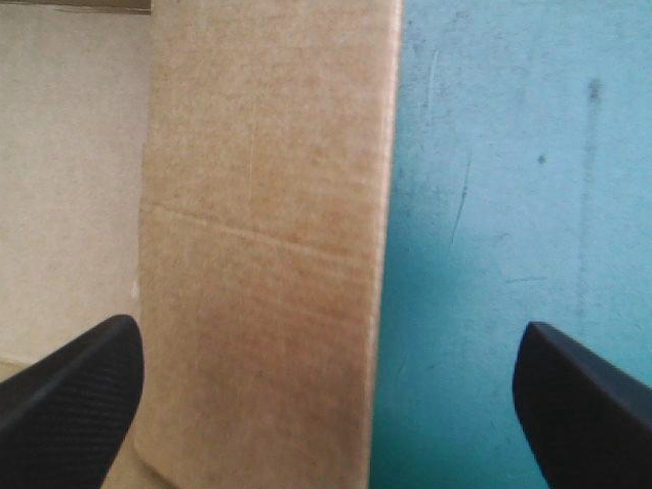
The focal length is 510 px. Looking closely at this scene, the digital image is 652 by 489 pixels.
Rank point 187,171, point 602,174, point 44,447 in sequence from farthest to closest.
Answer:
point 602,174 → point 187,171 → point 44,447

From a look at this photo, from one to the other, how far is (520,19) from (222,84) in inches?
5.87

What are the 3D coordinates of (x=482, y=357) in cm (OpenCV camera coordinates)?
(7.2, 5.2, 23.8)

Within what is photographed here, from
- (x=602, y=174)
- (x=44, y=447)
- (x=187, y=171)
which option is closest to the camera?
(x=44, y=447)

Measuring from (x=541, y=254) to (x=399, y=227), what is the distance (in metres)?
0.07

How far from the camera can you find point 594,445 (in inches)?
3.65

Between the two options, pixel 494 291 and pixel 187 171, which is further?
pixel 494 291

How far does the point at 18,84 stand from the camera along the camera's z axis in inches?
9.91

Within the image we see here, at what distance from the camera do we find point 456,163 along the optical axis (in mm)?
234

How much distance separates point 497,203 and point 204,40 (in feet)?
0.48

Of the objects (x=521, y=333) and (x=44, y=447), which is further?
(x=521, y=333)

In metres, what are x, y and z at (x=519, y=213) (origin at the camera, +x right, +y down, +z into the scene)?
(0.088, -0.014, 0.233)

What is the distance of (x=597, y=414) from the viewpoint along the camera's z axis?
0.300 ft

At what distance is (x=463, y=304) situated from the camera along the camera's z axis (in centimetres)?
23.8

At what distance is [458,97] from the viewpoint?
23.3cm

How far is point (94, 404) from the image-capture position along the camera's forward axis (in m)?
0.10

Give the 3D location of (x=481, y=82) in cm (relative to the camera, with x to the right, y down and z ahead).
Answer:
(7.1, -7.5, 23.1)

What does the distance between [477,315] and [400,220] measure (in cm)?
5.6

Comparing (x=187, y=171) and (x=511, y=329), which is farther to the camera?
(x=511, y=329)

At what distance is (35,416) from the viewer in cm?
8.2

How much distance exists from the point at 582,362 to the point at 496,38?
177mm

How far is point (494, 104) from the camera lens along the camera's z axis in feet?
0.76

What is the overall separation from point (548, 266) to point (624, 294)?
0.113ft
